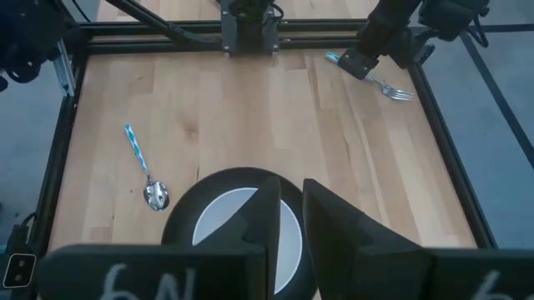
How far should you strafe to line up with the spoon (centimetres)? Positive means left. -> +20.4
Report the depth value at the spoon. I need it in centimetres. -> 46.6
